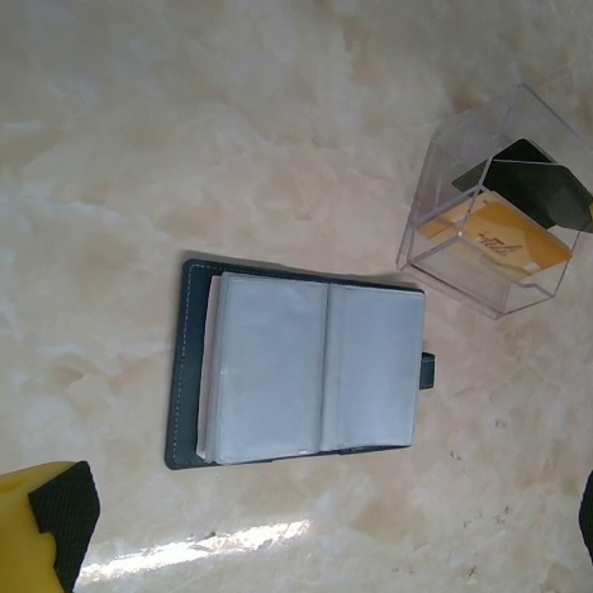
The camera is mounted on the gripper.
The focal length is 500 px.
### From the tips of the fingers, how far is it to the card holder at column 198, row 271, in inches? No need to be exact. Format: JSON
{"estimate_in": 7}

